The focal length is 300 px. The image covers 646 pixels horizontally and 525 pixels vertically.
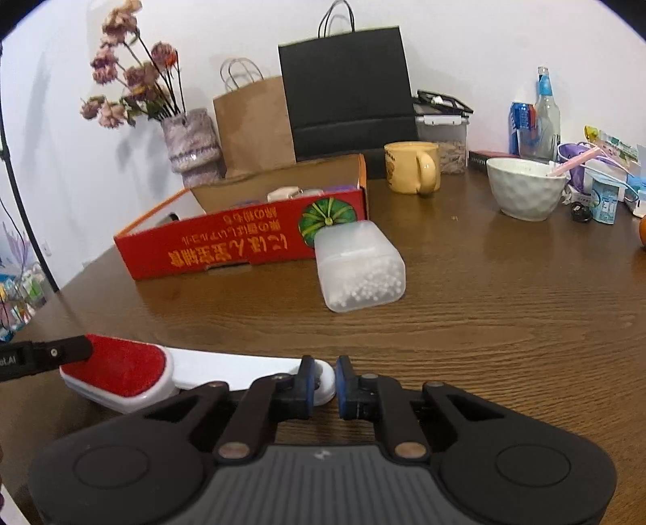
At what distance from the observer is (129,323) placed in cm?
27.6

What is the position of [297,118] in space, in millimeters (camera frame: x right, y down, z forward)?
(-54, -357, 543)

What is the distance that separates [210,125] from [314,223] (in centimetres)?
56.0

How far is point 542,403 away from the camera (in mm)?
133

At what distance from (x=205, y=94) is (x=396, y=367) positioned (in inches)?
31.88

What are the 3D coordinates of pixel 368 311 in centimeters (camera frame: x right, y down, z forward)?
(3.4, 1.6, 23.3)

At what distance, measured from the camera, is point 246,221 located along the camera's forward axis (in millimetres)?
298

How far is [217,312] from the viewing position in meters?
0.267

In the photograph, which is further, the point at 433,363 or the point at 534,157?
the point at 534,157

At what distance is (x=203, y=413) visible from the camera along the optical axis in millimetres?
70

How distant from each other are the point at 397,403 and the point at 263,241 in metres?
0.260

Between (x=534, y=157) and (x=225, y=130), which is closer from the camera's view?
(x=534, y=157)

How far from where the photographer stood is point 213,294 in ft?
0.963

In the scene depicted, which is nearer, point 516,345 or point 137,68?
point 516,345

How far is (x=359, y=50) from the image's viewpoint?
0.437 metres

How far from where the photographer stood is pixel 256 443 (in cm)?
5.9

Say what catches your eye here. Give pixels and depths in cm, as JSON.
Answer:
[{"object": "yellow mug", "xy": [412, 168], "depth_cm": 43.6}, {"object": "white bowl", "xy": [525, 188], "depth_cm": 29.0}, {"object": "translucent container", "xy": [357, 267], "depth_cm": 21.8}, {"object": "brush", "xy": [121, 372], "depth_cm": 15.8}]

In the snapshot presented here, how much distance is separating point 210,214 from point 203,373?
7.73 inches
